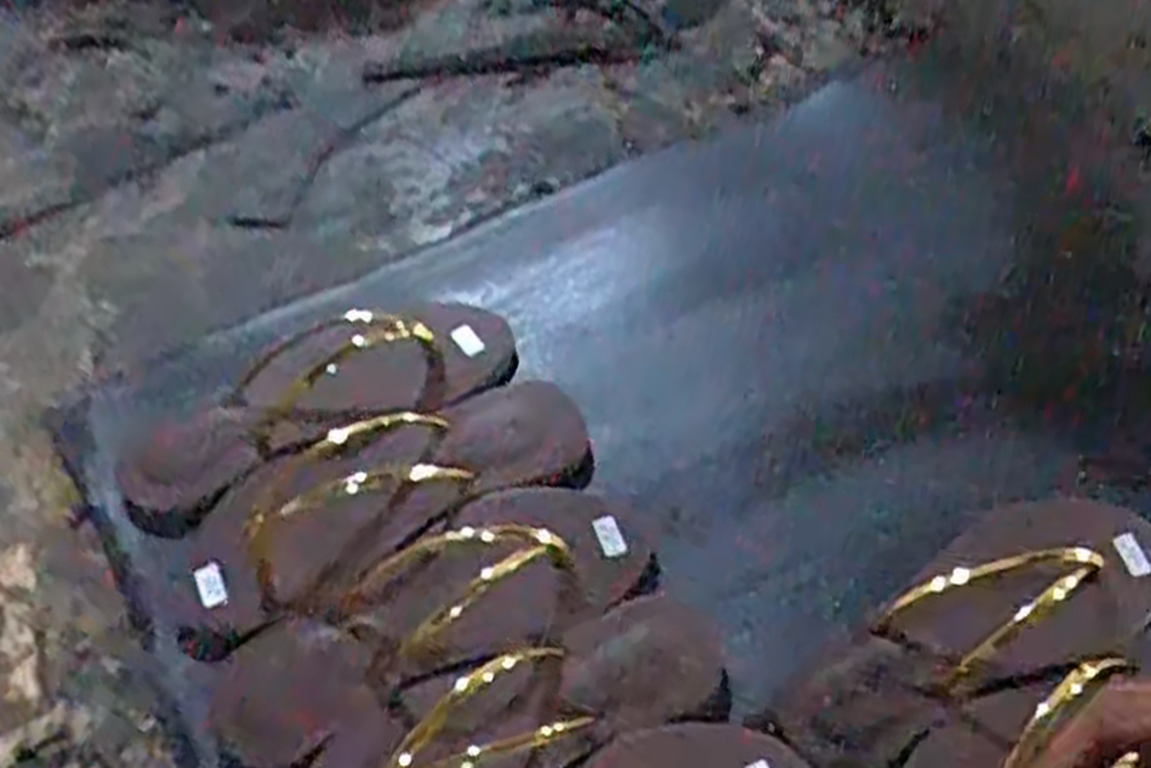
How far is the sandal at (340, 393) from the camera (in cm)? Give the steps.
Edges: (120, 491), (498, 315)
Actual size ~ 25.8 cm
Size in the image = sqrt((498 - 120)**2 + (491 - 315)**2) = 417 px
Focal length ~ 1120 px
Distance from the camera = focal length * actual size / size in the image = 1120 * 25.8 / 417 = 69.3 cm
